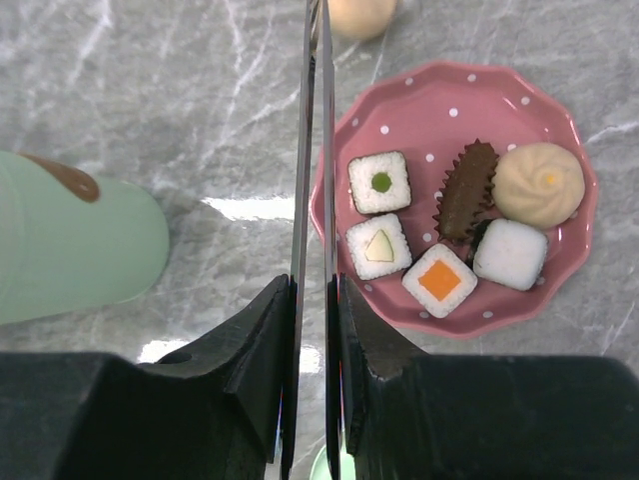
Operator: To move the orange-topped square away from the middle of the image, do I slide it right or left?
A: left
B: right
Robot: B
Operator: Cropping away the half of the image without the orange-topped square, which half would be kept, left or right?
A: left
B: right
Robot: B
